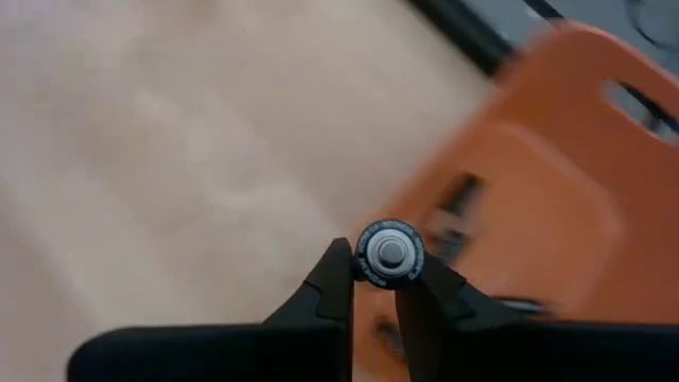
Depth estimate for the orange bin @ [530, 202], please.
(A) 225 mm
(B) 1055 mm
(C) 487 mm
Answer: A
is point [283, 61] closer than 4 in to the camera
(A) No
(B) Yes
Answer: A
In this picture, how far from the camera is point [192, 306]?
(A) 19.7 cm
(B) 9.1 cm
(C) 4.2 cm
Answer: A
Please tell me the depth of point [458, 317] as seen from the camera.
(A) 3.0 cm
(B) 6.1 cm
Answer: B
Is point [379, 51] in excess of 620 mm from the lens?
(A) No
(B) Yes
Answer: A
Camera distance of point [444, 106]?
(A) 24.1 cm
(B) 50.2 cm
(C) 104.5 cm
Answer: A
